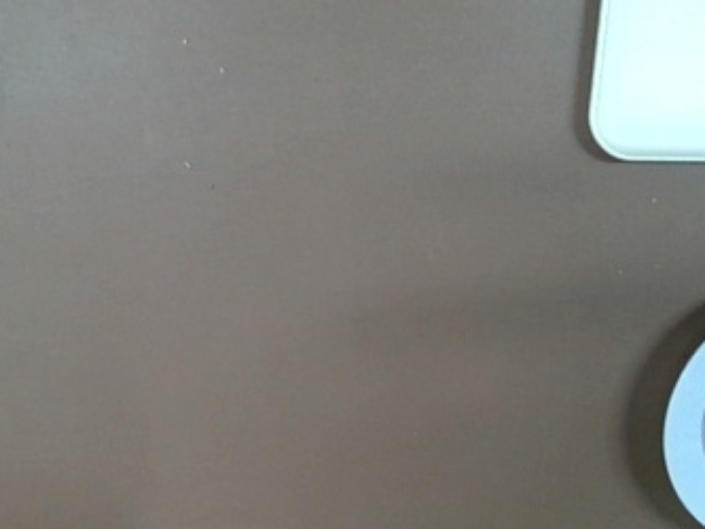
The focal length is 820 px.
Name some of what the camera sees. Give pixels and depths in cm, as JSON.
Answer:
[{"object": "plate", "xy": [699, 447], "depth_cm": 65.2}]

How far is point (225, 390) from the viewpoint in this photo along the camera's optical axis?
633 mm

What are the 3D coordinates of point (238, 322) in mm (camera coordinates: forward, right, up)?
(623, -88, -45)

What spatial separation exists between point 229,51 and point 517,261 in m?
0.261

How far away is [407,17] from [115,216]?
253 mm

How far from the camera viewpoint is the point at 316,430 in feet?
2.120

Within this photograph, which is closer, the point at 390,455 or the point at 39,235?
the point at 39,235

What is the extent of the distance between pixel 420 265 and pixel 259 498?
0.749 ft

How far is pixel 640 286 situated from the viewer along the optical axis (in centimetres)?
64.6

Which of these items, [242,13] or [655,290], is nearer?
[242,13]

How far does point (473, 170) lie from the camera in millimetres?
616

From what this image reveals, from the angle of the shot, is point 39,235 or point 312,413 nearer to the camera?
point 39,235

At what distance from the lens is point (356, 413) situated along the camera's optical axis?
2.120 ft

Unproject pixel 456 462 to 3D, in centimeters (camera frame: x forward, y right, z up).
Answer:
(66.2, 8.2, -15.9)

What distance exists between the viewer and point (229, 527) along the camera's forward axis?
65.7 centimetres

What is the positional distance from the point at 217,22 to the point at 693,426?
1.519ft

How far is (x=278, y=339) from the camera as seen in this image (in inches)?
24.75

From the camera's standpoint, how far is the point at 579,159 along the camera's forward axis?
0.622m
